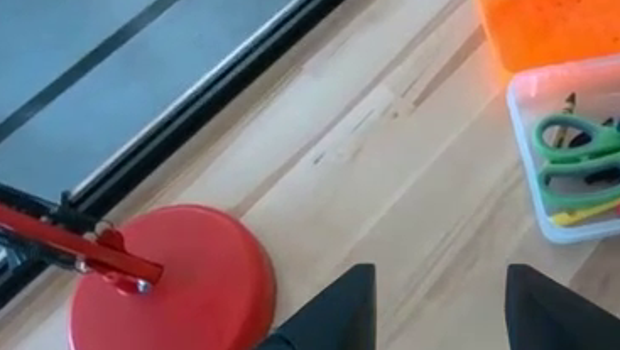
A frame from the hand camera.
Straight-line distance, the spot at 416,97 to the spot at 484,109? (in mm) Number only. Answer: 58
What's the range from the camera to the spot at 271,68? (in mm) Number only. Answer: 518
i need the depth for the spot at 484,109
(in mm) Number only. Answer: 433
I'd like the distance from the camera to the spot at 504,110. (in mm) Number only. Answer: 427
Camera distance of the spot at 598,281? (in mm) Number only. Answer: 341
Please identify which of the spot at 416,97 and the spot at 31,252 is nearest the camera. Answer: spot at 31,252
